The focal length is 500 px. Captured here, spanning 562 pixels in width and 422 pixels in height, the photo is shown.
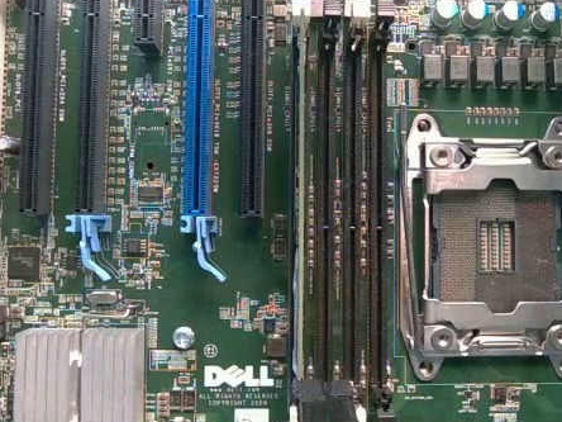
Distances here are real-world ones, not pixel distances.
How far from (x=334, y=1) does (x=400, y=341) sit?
131mm

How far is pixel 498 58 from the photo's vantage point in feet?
0.648

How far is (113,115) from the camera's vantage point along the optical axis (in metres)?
0.199

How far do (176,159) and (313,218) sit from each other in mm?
59

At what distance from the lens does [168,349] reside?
19.5 centimetres

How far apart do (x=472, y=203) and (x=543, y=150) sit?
3.5cm

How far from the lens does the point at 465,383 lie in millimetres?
194

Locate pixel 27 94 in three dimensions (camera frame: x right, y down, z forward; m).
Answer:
(-0.096, -0.044, 0.192)

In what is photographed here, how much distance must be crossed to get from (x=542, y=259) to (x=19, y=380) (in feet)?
0.667

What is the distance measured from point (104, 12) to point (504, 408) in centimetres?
22.1

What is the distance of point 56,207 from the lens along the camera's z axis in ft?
0.647

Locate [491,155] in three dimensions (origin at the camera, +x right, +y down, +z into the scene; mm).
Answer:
(83, -22, 193)

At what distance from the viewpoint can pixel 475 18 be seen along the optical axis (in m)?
0.192

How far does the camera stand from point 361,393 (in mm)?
188

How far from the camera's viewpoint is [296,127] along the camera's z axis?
0.197 metres

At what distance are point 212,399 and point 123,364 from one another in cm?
3.6

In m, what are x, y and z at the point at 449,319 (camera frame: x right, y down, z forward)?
(0.065, 0.042, 0.189)

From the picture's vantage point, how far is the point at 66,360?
187mm
